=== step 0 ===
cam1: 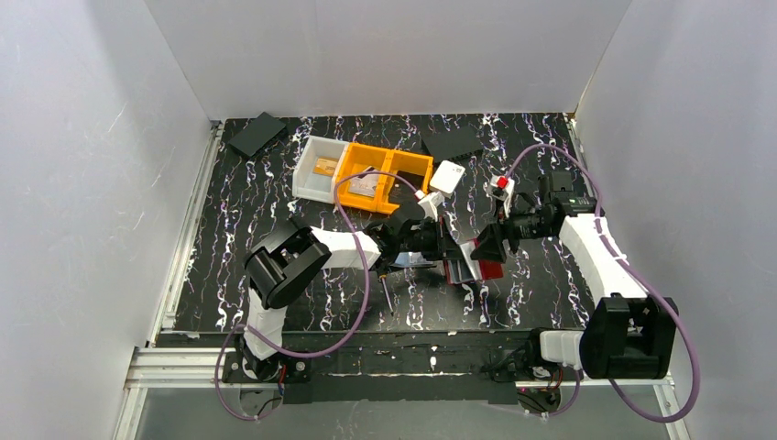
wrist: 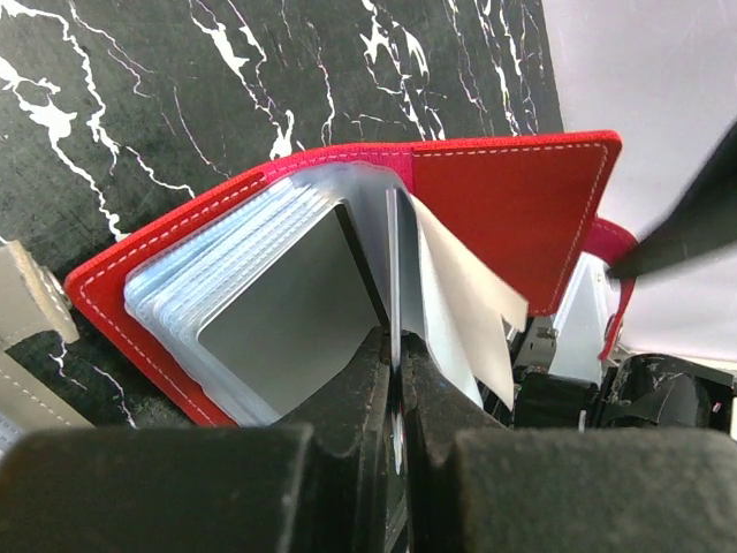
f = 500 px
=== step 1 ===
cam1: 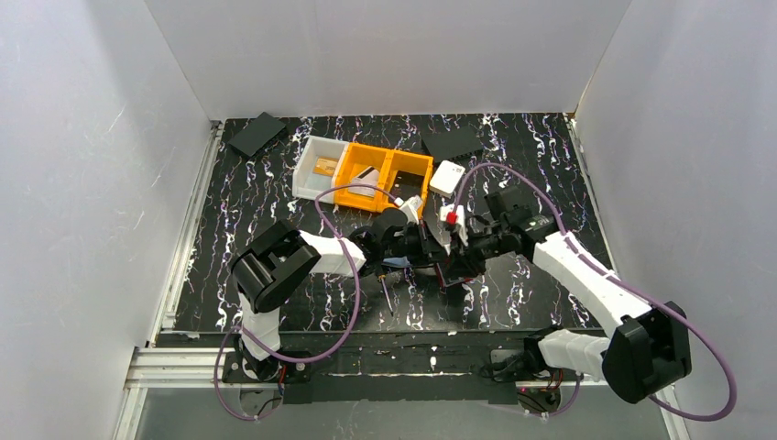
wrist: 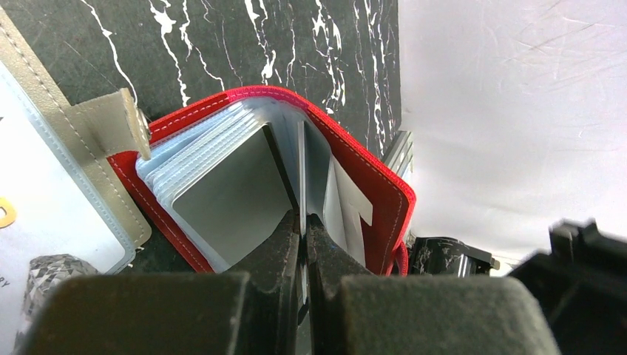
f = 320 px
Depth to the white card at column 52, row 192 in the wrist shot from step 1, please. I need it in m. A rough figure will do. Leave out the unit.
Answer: 0.11
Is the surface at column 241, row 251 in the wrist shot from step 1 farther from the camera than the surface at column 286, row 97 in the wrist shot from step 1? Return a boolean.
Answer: True
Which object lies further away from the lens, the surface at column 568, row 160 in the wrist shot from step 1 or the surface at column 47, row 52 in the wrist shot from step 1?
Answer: surface at column 568, row 160 in the wrist shot from step 1
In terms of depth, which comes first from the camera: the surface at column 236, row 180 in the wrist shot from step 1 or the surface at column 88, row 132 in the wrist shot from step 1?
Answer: surface at column 88, row 132 in the wrist shot from step 1
